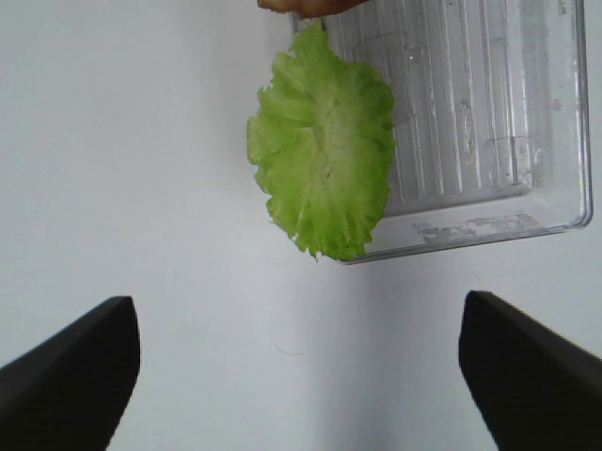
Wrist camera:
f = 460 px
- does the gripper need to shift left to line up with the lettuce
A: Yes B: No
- B
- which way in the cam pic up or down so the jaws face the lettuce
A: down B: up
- B
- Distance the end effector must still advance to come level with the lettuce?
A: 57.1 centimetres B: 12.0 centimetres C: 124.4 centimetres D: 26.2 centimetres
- B
